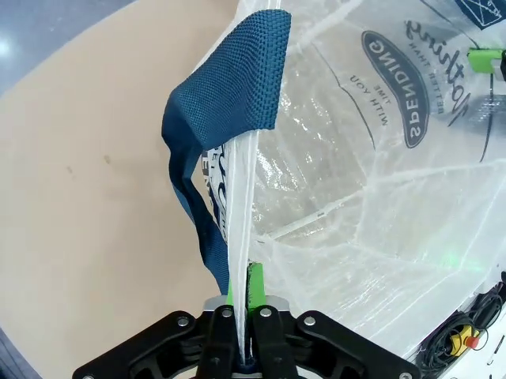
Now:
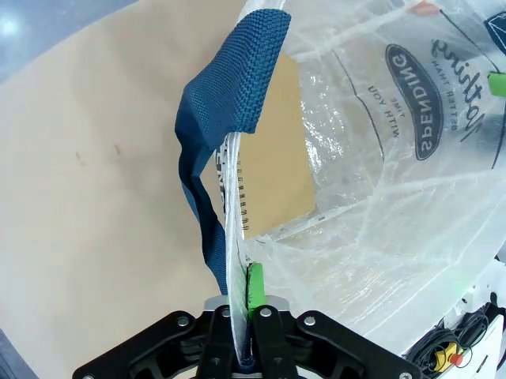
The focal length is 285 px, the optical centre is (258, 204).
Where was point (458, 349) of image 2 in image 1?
[473, 331]
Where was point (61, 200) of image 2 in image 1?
[59, 216]
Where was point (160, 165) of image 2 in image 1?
[152, 172]
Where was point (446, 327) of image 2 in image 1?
[459, 310]
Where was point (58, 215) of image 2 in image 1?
[58, 230]
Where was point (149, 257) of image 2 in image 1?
[149, 263]
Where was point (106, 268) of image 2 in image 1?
[109, 278]
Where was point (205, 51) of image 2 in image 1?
[187, 54]
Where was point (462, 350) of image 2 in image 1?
[477, 332]
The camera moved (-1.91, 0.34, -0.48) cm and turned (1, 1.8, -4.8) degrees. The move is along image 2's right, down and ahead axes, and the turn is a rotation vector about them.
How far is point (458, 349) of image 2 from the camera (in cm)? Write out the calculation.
In image 1: (473, 331)
Lens distortion: too large to triangulate
Estimated depth ≈ 67.1 cm
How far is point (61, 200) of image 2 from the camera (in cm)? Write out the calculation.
In image 1: (59, 216)
Lens distortion: too large to triangulate
Estimated depth ≈ 34.2 cm
